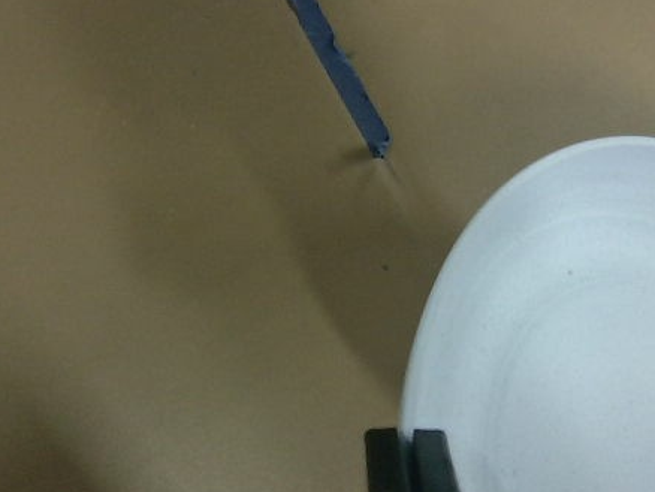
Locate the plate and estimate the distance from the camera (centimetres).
[646, 356], 20 centimeters

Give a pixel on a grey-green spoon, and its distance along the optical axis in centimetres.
I don't see the grey-green spoon anywhere in the frame.

